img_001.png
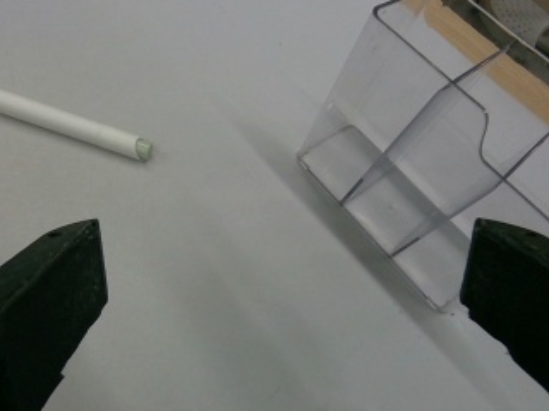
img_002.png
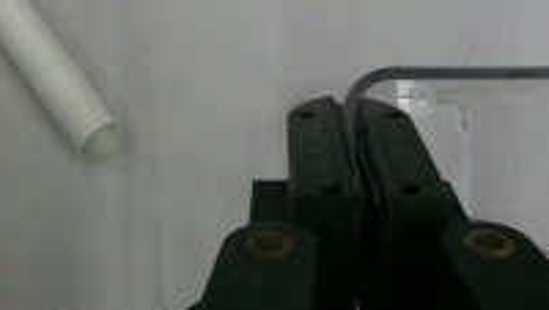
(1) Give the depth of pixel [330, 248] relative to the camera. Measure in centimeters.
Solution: That's 8.2cm.
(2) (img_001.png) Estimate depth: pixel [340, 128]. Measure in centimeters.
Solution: Estimated at 19.6cm.
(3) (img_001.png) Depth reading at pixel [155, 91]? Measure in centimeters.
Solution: It's 23.3cm away.
